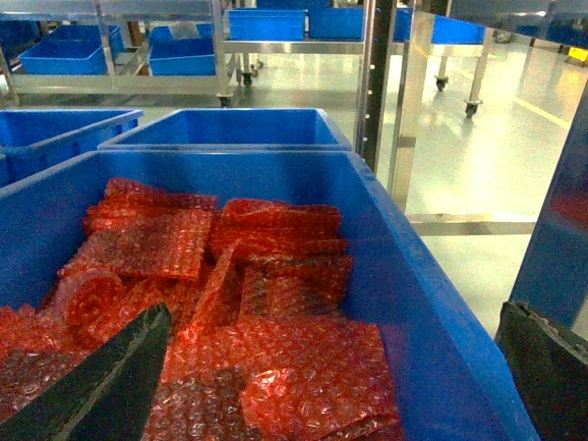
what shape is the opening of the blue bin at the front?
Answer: roughly rectangular
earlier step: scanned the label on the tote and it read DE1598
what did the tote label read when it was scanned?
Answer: the tote label read DE1598.
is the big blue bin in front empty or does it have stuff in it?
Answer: it has a bunch of red bubble wrap packages in it.
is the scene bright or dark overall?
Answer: bright
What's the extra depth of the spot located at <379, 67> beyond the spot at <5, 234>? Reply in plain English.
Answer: The spot located at <379, 67> sits 41.2 centimeters further back.
